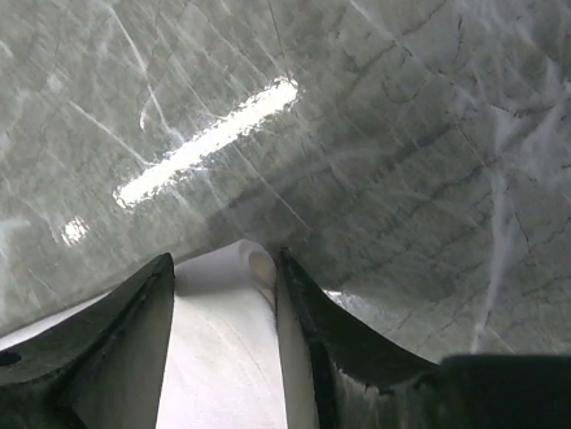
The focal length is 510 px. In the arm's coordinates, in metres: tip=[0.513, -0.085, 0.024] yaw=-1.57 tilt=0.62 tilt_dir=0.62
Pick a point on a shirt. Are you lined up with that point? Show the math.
Shirt: pixel (218, 415)
Going straight down, the gripper lands at: (228, 261)
Error right in the image ≈ -0.007 m
Error up in the image ≈ -0.066 m
Image right, in the arm's axes = (cos(yaw), sin(yaw)) = (cos(-1.57), sin(-1.57)) = (0.001, -1.000)
Image up, in the arm's axes = (-sin(yaw), cos(yaw)) = (1.000, 0.001)
Move = error right · image right + error up · image up = -0.007 · (0.001, -1.000) + (-0.066) · (1.000, 0.001) = (-0.066, 0.007) m
Goal = tip + move = (0.513, -0.085) + (-0.066, 0.007) = (0.447, -0.078) m
Distance to move = √((-0.066)² + 0.007²) = 0.066 m
Lined up (within 0.02 m)? 0.066 ≥ 0.02, so no
